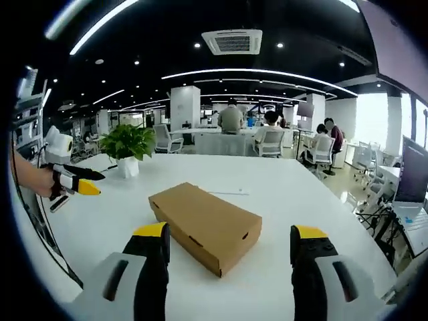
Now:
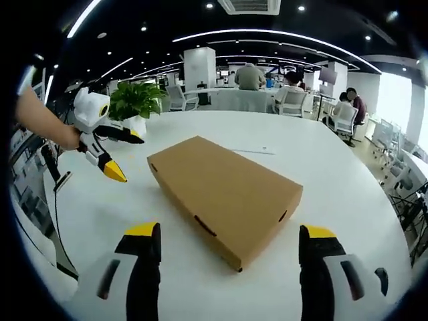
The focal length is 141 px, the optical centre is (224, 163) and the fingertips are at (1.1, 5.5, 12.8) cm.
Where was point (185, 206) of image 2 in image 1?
[182, 230]
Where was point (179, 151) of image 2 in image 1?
[174, 193]
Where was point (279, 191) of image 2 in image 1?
[243, 220]
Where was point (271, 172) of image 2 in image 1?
[240, 209]
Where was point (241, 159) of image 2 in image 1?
[219, 200]
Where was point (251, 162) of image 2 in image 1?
[226, 202]
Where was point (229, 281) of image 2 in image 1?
[213, 285]
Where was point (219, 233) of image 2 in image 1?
[204, 245]
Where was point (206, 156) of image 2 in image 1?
[194, 198]
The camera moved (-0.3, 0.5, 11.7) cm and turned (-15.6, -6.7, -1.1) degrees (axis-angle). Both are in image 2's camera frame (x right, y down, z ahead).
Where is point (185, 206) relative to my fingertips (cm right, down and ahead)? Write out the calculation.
Same point in image 1: (182, 230)
Lens distortion: too large to triangulate
Depth ≈ 18.4 cm
Right of the camera ≈ -5.4 cm
Down from the camera ≈ 6.0 cm
Offset = (right, down, depth) − fingertips = (-5.4, 6.0, 18.4) − (1.1, 5.5, 12.8) = (-6.5, 0.5, 5.6) cm
Is that point where the fingertips would close? no
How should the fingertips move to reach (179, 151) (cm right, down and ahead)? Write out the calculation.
Same point in image 1: (174, 193)
Lens distortion: too large to triangulate
Depth ≈ 31.8 cm
Right of the camera ≈ -10.6 cm
Down from the camera ≈ -2.7 cm
Offset = (right, down, depth) − fingertips = (-10.6, -2.7, 31.8) − (1.1, 5.5, 12.8) = (-11.7, -8.2, 19.0) cm
Is that point where the fingertips would close? no
